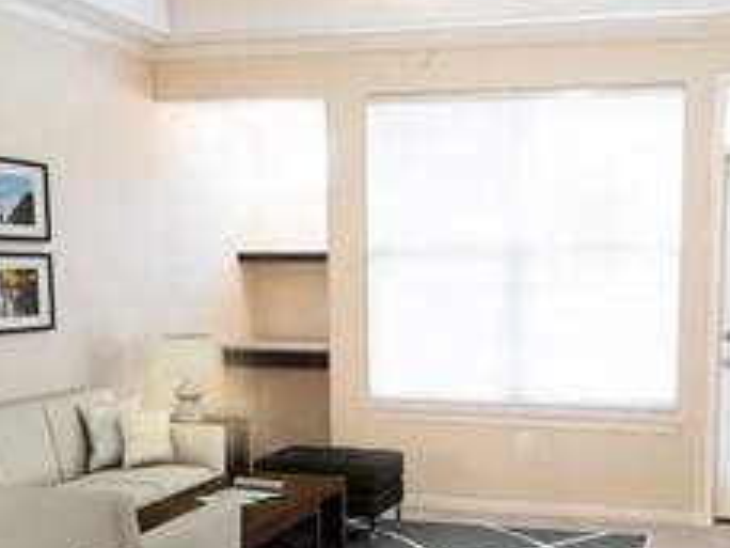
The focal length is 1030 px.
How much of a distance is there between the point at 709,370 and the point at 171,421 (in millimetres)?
2935

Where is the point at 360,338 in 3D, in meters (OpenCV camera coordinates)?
(-0.01, 0.40, 6.23)

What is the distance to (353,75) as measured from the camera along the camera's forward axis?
20.3ft

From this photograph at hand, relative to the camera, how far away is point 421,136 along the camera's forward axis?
20.1 feet

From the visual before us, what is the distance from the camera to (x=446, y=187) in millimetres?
6086

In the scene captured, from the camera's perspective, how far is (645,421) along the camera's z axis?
560 cm

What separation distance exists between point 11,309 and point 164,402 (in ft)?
3.88

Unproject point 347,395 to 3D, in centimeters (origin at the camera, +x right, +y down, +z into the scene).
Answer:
(-9, 76, 627)

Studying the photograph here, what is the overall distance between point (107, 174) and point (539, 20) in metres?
2.54

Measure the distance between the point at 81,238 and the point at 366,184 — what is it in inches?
63.7

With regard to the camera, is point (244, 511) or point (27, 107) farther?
point (27, 107)

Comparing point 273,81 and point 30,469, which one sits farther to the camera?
point 273,81

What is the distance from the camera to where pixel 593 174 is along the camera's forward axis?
228 inches

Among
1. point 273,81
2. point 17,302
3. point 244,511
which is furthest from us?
point 273,81

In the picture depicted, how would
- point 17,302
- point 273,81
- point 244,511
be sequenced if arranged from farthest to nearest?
point 273,81 > point 17,302 > point 244,511

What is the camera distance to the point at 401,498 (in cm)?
580

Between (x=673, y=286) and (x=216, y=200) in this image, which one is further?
(x=216, y=200)

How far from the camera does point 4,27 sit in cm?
537

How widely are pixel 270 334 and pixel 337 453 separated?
74.7 inches

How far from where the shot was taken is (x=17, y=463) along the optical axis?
4.80 metres

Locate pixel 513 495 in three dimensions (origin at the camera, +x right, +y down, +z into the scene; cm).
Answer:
(88, 131, 589)

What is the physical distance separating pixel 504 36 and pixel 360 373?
2.10 metres

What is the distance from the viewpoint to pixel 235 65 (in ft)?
21.0
